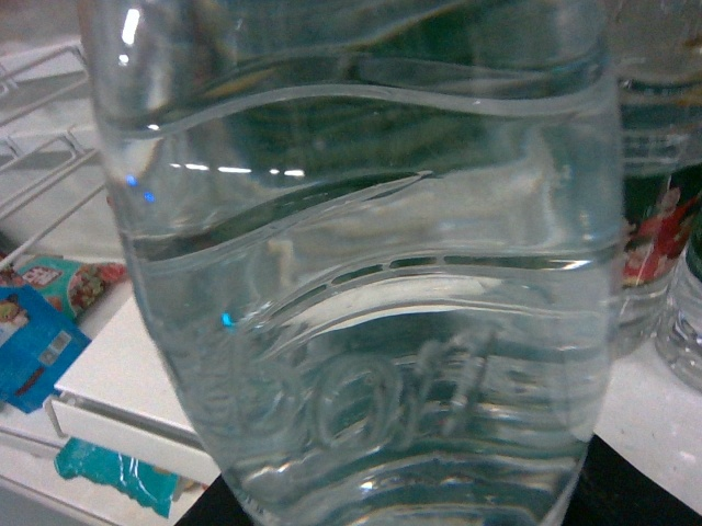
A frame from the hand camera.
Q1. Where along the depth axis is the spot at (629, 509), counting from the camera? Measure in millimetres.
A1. Close to 60 millimetres.

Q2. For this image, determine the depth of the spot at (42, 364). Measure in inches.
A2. Depth: 23.6 inches.

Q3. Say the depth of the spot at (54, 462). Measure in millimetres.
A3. 530 millimetres, roughly.

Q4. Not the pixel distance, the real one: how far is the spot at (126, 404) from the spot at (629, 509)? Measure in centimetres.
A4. About 29.0 centimetres, straight-line.

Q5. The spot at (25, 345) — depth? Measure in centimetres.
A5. Close to 58.4 centimetres.

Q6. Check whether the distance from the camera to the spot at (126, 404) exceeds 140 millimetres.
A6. Yes

